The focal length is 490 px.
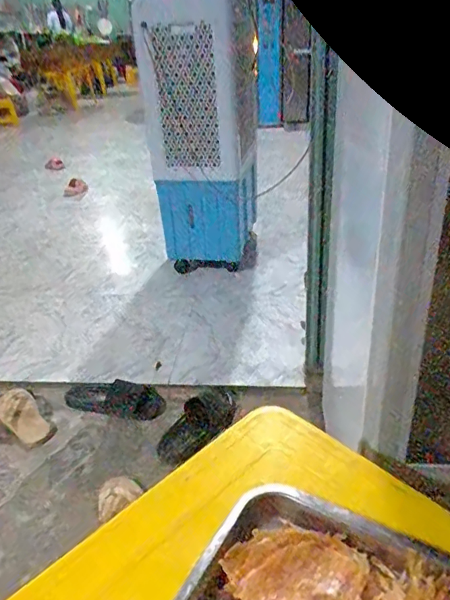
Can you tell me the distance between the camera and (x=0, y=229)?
8.076 ft

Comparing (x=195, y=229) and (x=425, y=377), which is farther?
(x=195, y=229)

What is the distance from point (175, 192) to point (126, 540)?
1423 millimetres

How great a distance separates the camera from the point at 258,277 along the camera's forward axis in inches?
73.75

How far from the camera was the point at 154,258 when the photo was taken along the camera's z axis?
7.155 ft

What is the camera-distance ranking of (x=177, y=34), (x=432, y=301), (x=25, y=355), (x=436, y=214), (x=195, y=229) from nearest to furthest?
(x=436, y=214) < (x=432, y=301) < (x=177, y=34) < (x=25, y=355) < (x=195, y=229)

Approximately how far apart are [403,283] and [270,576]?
11.95 inches

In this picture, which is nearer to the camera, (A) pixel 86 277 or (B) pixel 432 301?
(B) pixel 432 301

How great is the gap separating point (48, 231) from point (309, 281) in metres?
1.564

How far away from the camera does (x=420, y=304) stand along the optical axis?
51.2 centimetres

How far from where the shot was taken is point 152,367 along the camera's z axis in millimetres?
1489

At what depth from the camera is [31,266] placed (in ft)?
7.162

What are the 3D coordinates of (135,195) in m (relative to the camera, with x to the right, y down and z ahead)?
(-0.523, -0.611, 2.843)

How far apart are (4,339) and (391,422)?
1386mm

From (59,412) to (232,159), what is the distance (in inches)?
38.38

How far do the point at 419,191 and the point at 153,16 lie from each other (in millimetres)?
1221

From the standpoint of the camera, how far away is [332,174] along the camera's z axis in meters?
1.040

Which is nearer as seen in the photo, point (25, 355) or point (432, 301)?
point (432, 301)

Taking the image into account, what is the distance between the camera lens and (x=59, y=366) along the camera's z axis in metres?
1.525

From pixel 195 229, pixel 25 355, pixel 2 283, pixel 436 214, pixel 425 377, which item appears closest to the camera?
pixel 436 214

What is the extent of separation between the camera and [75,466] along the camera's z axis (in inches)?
47.56

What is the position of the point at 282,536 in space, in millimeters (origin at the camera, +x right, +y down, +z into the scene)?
(49, 201, 416)

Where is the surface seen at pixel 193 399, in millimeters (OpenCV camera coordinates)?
(-85, 271, 1336)
